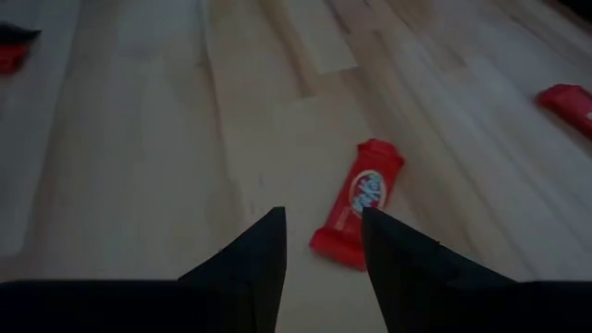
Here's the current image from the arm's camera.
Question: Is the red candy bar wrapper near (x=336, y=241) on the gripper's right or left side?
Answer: right

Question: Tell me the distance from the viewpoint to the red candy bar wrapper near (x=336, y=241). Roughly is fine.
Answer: 18 cm

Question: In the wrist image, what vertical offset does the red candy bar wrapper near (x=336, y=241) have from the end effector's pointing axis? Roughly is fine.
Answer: down 5 cm

